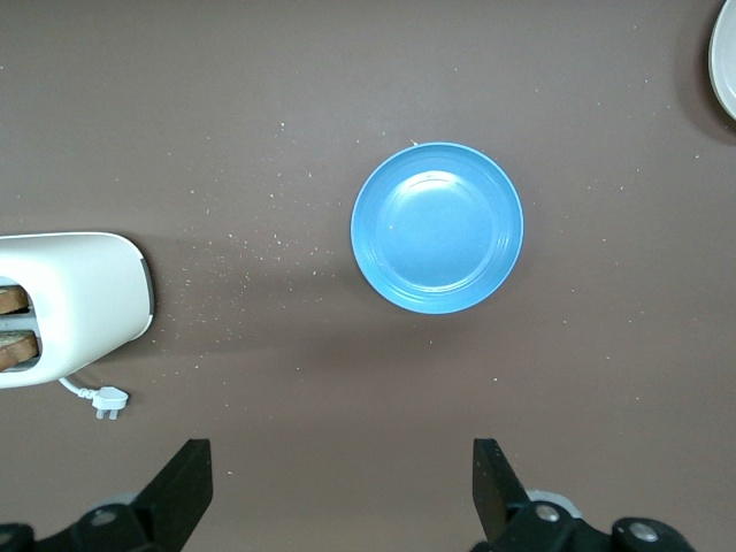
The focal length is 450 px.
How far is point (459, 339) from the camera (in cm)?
56.8
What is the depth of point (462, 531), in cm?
62.7
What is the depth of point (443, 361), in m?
0.574
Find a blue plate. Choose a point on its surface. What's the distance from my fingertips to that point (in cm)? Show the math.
Where the fingertips would meet: pixel (344, 449), depth ≈ 16.4 cm
Blue plate: pixel (438, 219), depth ≈ 52.9 cm
Ahead = object depth − fingertip depth = 52.9 − 16.4 = 36.5 cm
Right of the fingertips ≈ 8.9 cm
Down from the fingertips ≈ -13.5 cm
Straight-line distance = √(ahead² + right² + down²) = √(36.5² + 8.9² + (-13.5)²) = 39.9 cm
